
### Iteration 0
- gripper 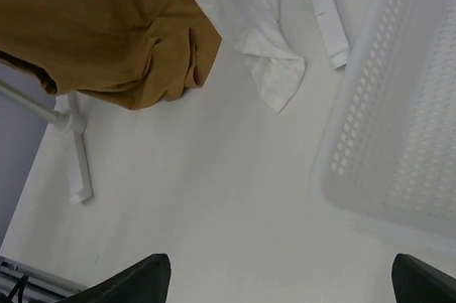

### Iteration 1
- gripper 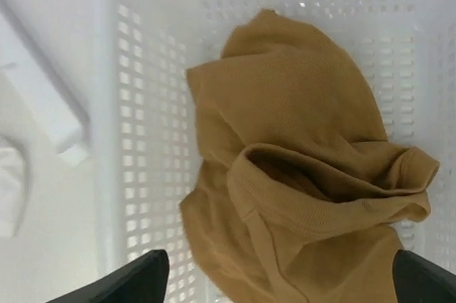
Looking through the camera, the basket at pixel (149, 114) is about 26.6 centimeters away.
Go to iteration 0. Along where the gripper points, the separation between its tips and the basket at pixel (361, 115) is 25.0 centimeters.
